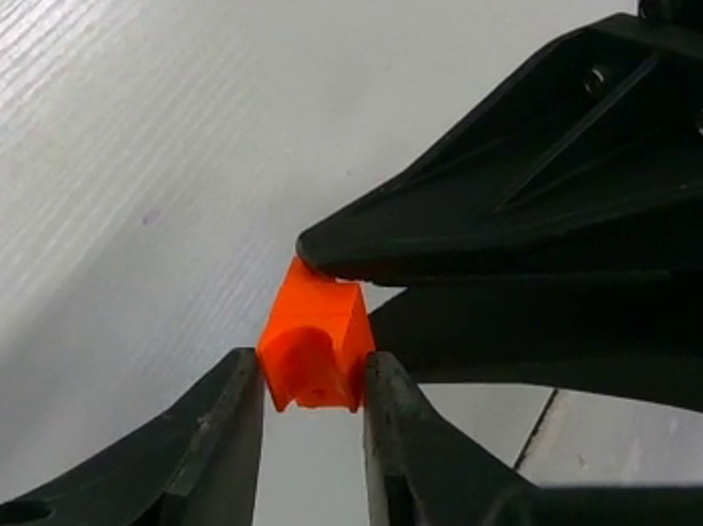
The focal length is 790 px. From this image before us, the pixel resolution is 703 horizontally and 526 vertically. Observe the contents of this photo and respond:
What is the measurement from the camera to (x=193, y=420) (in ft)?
0.34

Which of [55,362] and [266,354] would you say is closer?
[266,354]

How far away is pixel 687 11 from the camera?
0.519 feet

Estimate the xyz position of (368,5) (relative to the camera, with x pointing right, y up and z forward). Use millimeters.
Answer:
(8, 129, 395)

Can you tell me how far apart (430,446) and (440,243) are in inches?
2.14

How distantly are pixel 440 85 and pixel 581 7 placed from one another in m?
0.14

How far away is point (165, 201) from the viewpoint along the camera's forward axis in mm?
330

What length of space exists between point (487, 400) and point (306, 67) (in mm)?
210

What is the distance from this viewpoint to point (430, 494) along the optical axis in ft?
0.26

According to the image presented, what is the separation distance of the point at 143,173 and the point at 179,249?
0.116 feet

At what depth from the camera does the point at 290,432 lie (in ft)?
1.20

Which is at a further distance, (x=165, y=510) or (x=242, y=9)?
(x=242, y=9)

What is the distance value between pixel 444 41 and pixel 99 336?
0.24m

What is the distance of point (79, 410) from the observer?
307 mm

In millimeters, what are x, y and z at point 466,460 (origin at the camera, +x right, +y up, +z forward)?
(13, -23, 90)

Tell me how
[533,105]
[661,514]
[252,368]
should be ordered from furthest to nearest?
[533,105] > [252,368] > [661,514]

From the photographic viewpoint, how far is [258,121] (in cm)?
35.7

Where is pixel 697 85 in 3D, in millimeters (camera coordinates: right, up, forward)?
(64, 33, 146)

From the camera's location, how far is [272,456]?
1.183 feet

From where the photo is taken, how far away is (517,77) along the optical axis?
167 mm

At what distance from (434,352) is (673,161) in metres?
0.06

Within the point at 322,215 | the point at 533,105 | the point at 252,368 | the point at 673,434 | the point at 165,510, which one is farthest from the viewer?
the point at 673,434
